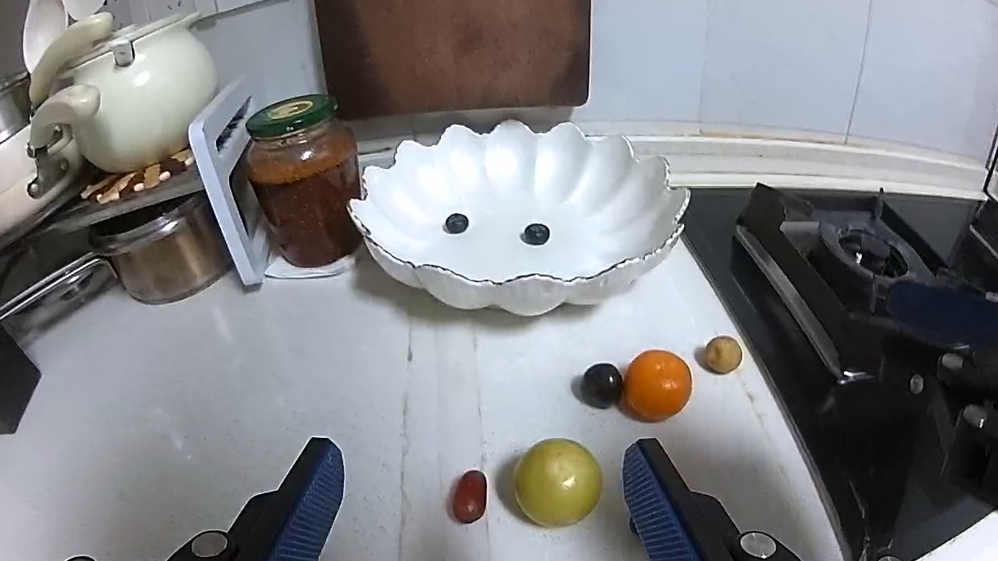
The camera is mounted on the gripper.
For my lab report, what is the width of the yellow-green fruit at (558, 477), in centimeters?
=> Somewhere near 4.5 centimeters.
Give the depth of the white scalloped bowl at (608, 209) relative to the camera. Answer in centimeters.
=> Depth: 47.2 centimeters.
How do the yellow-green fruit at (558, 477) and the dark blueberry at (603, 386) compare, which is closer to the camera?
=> The yellow-green fruit, it seems.
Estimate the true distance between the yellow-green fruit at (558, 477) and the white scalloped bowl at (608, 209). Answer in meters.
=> Best guess: 0.310 meters.
